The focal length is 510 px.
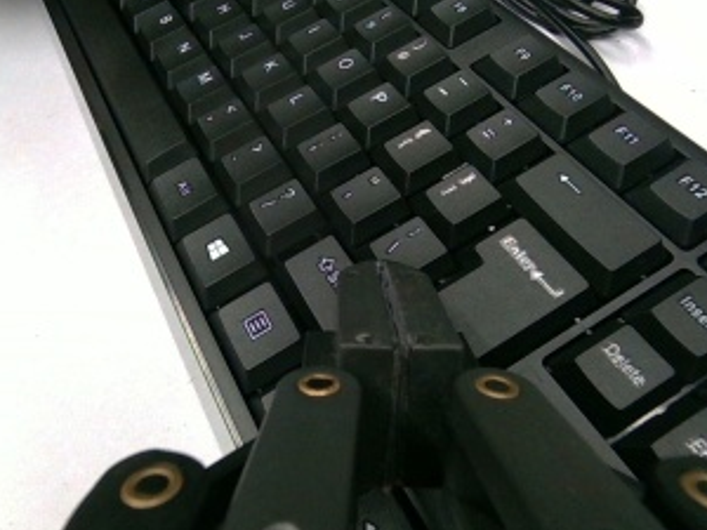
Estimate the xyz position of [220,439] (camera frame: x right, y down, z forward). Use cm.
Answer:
(-3.2, 4.1, 12.0)

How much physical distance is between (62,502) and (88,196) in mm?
94

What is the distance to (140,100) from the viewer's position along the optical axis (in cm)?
16.0

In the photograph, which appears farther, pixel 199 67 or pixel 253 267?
pixel 199 67

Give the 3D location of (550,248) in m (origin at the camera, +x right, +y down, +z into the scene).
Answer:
(0.043, -0.004, 0.115)

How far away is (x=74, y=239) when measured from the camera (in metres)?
0.16

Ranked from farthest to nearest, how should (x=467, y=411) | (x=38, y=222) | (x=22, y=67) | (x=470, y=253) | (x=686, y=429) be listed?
(x=22, y=67)
(x=38, y=222)
(x=470, y=253)
(x=686, y=429)
(x=467, y=411)

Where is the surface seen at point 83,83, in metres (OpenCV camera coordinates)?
(-0.095, -0.064, 0.174)

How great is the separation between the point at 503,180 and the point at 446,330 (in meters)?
0.07

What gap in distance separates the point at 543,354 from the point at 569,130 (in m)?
0.06

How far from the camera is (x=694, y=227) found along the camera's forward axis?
11.4cm

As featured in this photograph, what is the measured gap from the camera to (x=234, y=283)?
0.12 m

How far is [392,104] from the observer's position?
0.465 ft

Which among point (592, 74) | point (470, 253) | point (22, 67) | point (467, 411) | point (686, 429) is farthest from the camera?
point (22, 67)

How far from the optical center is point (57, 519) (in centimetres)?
11.6

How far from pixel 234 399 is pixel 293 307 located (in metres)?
0.03

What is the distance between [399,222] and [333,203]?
1.7 centimetres

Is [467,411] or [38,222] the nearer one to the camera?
[467,411]

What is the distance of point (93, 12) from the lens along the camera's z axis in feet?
0.62

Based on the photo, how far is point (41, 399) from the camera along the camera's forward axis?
13.1 centimetres

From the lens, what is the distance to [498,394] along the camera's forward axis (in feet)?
0.22

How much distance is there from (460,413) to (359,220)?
0.222 feet

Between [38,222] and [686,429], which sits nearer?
[686,429]
